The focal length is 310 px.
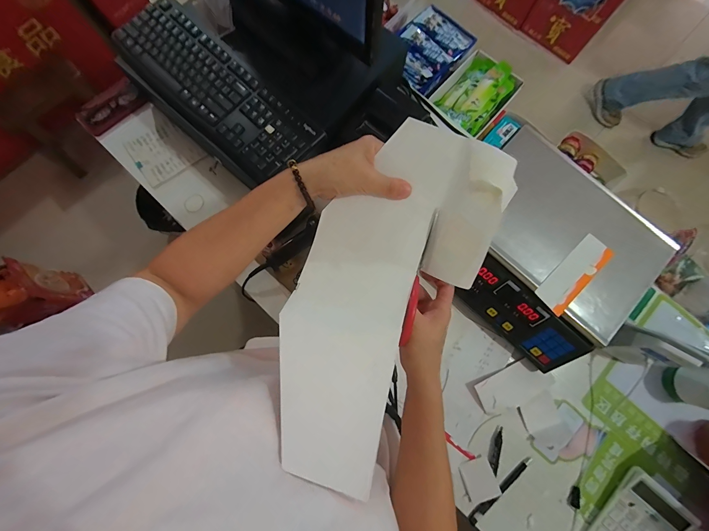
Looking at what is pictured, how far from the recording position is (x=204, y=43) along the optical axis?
1.881 feet

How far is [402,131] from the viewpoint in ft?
1.089

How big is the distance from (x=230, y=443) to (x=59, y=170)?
1.973 m

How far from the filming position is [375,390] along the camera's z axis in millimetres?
277

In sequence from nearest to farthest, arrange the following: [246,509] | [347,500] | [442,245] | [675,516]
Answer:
[246,509] → [347,500] → [442,245] → [675,516]

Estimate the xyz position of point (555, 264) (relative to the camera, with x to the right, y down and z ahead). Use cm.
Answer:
(34.0, -0.2, 51.6)

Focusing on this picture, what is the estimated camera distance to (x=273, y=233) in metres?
0.359

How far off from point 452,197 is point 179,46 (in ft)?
1.979

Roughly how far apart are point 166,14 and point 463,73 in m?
0.688

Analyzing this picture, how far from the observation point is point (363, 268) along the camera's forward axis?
0.359m

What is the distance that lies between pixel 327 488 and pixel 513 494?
518 millimetres

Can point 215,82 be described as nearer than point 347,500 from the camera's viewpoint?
No

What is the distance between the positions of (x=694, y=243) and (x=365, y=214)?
2.377ft

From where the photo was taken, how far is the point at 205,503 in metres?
0.181

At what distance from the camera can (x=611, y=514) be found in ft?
1.750

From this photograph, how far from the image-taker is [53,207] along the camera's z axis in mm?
1518

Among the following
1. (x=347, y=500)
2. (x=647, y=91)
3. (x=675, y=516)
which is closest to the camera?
(x=347, y=500)

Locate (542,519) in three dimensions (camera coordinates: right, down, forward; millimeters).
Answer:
(337, 457, 548)

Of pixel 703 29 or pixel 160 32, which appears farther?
pixel 703 29

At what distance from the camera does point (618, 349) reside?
0.580 m

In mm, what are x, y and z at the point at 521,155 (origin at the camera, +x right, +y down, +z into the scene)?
(305, -202, 558)

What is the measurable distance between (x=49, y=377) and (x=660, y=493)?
853 millimetres

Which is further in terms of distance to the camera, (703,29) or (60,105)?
(703,29)
